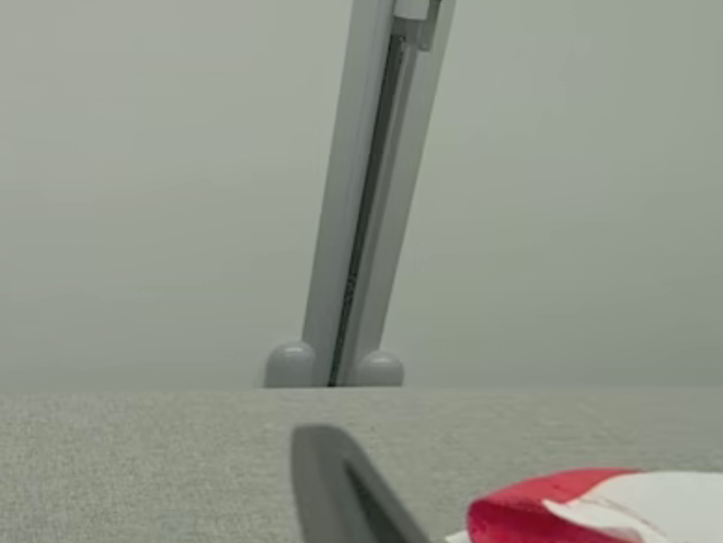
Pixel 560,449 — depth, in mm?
393 millimeters

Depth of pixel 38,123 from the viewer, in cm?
62.3 centimeters

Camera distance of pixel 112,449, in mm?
346 millimeters

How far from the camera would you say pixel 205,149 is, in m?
0.667 meters

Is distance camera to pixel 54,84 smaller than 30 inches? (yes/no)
yes

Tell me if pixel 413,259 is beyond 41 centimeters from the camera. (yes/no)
yes

